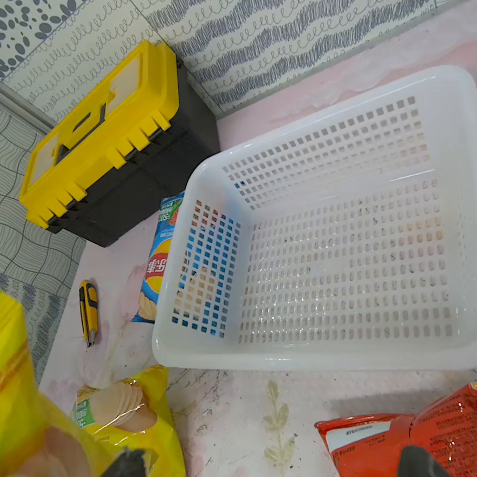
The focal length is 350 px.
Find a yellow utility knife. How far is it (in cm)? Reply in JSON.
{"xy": [88, 294], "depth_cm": 70.2}
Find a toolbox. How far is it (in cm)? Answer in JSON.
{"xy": [120, 156], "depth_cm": 56.4}
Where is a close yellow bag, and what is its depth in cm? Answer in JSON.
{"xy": [123, 412], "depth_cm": 42.6}
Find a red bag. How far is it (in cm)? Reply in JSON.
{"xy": [474, 429], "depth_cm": 24.0}
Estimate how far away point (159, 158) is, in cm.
59.5
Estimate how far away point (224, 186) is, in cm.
50.3
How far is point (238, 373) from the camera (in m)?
0.455
